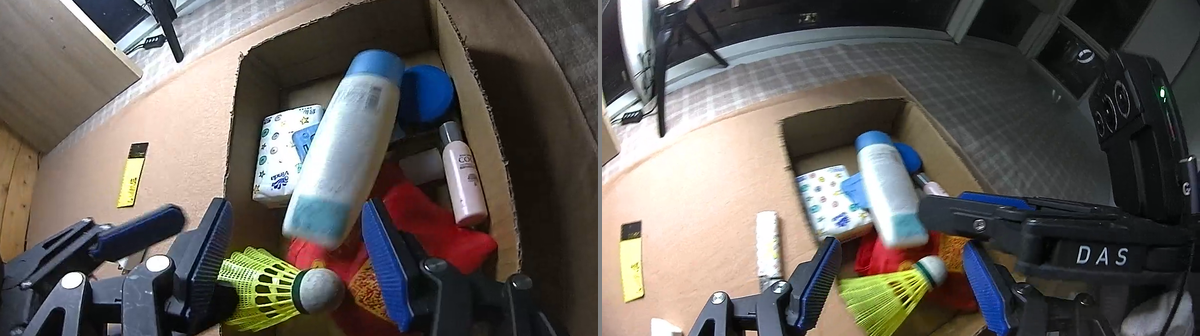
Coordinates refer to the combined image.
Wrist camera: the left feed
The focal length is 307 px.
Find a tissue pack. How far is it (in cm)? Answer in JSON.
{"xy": [280, 150], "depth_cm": 22.7}
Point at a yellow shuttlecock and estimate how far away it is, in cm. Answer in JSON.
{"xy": [265, 293], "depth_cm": 15.3}
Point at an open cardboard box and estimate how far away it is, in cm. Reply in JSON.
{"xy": [351, 33], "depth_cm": 23.6}
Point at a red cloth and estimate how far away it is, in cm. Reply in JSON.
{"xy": [433, 219], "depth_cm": 15.7}
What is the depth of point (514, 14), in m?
0.21
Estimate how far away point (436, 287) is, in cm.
6.7
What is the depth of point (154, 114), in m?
0.42
